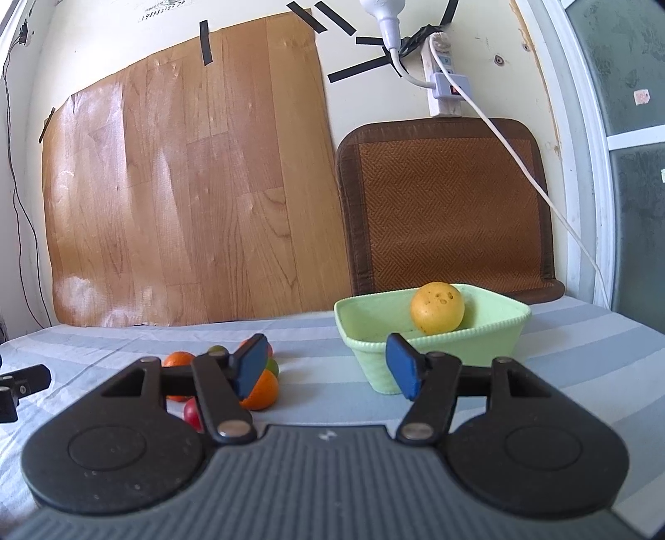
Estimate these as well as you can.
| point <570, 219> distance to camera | 45.7 centimetres |
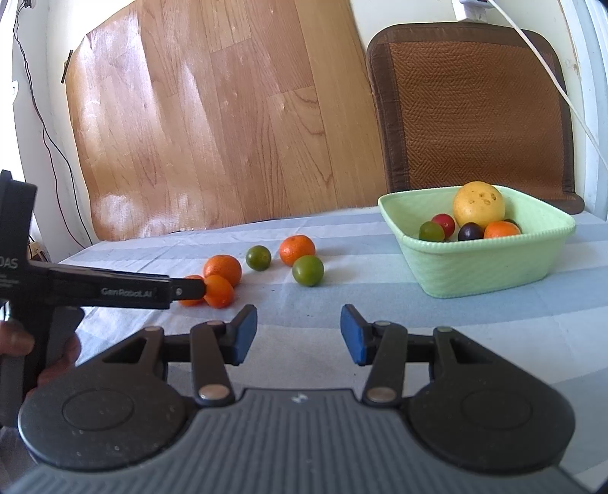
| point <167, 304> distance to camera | 17.6 centimetres |
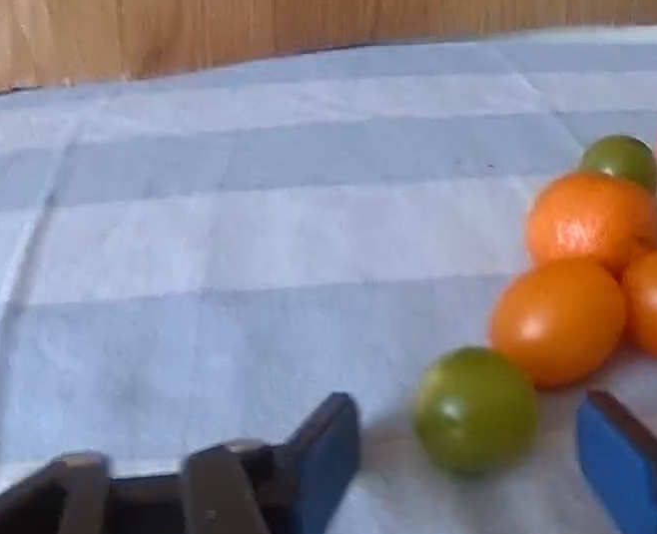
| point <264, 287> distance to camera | 22.3 centimetres |
